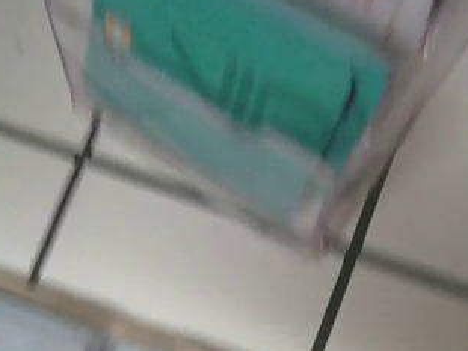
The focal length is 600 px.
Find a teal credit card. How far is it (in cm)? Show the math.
Location: (231, 74)
Endpoints: (92, 0), (354, 148)
Apparent span = √((354 - 92)² + (148 - 0)²) = 301 px
True span ≈ 9.0 cm
Distance = focal length · true span / apparent span = 600 · 9.0 / 301 = 17.9 cm
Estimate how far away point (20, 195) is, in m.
0.21
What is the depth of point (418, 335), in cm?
18.2
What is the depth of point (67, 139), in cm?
21.2
